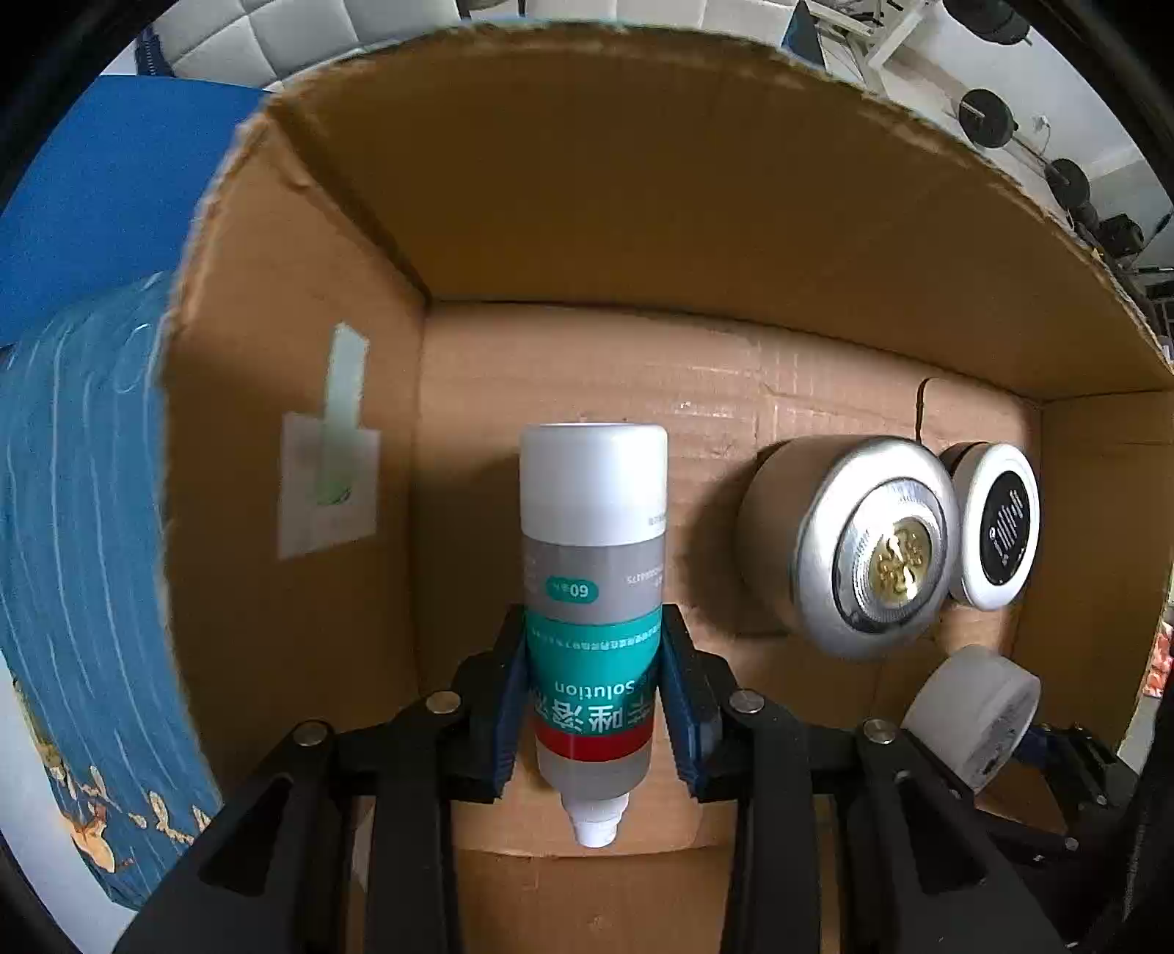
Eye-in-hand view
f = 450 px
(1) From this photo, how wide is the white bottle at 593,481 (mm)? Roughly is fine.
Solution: 29mm
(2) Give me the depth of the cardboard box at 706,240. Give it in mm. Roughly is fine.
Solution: 96mm
